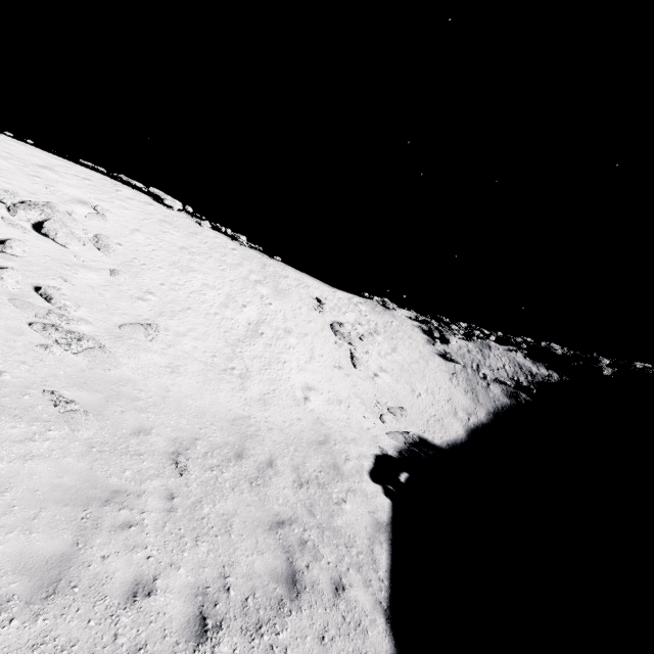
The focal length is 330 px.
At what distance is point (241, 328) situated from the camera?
19844 mm

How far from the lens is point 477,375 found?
102 feet

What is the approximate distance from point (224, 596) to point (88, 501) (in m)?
3.01

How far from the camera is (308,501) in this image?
10.1 m

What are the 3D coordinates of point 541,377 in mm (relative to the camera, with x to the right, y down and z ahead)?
(21421, 5061, 32719)

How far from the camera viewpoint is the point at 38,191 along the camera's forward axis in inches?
648

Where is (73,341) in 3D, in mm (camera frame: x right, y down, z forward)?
(-7687, 449, 9898)

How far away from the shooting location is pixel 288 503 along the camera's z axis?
944 centimetres

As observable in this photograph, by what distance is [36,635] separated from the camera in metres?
3.87

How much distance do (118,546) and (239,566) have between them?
7.46 feet

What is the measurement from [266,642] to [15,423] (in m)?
6.35

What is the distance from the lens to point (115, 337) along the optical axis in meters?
11.9

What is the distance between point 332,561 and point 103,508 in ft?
17.1

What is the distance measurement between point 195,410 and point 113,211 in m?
16.4

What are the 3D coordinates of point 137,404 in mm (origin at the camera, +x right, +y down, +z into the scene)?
(-5507, 2241, 9500)

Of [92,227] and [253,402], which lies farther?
[92,227]

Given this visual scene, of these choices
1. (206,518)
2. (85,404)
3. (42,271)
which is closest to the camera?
(206,518)

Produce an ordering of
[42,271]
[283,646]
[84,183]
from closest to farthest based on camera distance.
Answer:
[283,646], [42,271], [84,183]

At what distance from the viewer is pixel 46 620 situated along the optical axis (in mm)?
4051

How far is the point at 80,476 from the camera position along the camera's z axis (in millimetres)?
6418

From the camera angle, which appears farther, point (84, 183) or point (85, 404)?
point (84, 183)

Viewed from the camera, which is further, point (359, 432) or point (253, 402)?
point (359, 432)

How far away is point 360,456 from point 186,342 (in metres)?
9.36
